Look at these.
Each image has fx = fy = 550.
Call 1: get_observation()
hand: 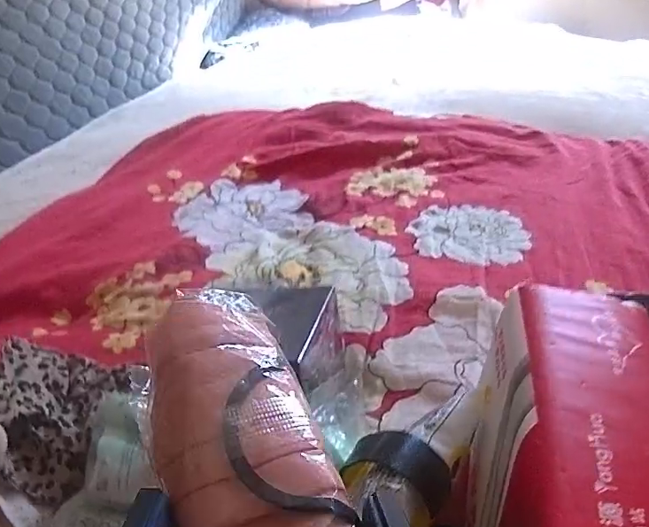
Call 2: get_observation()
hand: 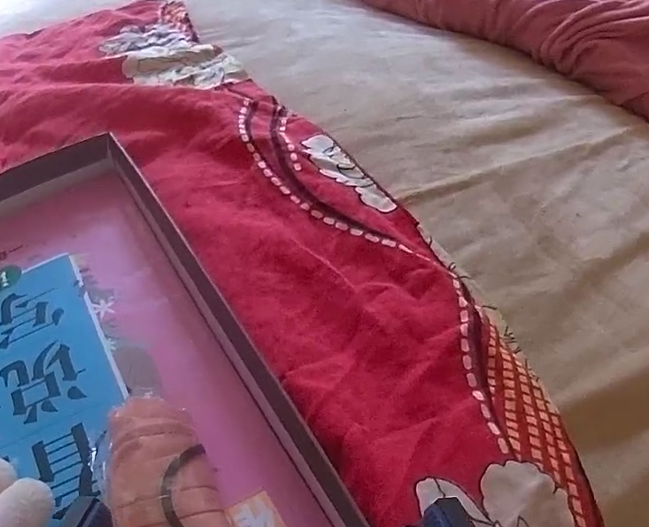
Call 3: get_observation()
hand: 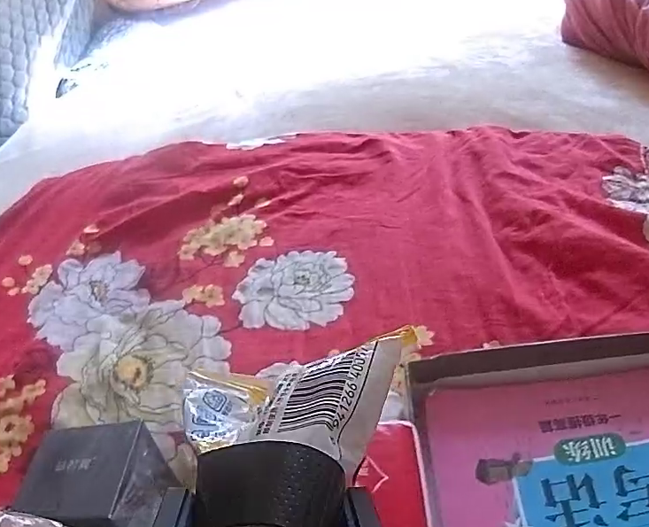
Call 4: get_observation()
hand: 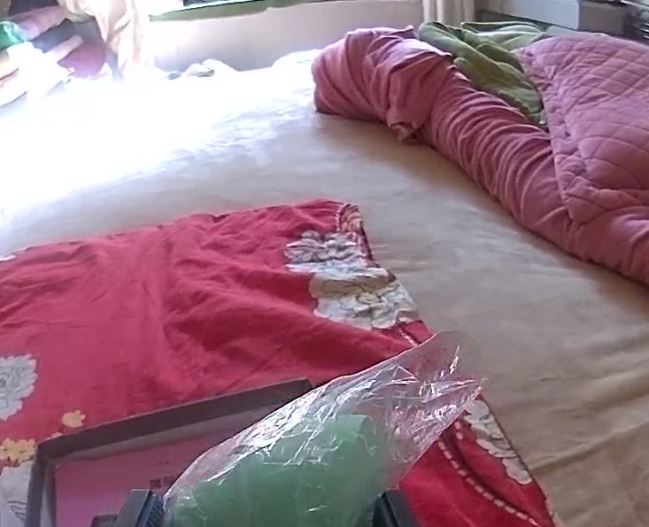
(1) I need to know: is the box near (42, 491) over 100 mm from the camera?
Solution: yes
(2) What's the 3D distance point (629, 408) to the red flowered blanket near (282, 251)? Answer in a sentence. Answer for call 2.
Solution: Between point (629, 408) and the red flowered blanket near (282, 251), the distance is 188 mm.
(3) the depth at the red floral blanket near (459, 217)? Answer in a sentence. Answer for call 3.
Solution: The z-distance from the camera to the red floral blanket near (459, 217) is 521 mm.
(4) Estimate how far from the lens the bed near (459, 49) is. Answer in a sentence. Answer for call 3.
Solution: Judging by eye, the bed near (459, 49) is 998 mm from the camera.
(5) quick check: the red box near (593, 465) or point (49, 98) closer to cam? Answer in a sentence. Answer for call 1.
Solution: Of the red box near (593, 465) and point (49, 98), the one in front from the camera's view is the red box near (593, 465).
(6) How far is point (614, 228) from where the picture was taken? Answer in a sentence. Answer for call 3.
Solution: Relative to the camera, point (614, 228) sits at a depth of 474 mm.
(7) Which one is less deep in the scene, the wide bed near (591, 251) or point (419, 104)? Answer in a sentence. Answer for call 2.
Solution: Looking at the wide bed near (591, 251) and point (419, 104), the camera sits closer to the wide bed near (591, 251).
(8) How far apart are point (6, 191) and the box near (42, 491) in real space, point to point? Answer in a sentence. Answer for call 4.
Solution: Measured in 3D, the distance from point (6, 191) to the box near (42, 491) is 844 mm.
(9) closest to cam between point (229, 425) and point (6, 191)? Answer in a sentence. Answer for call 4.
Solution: Of point (229, 425) and point (6, 191), nearest the camera position is point (229, 425).
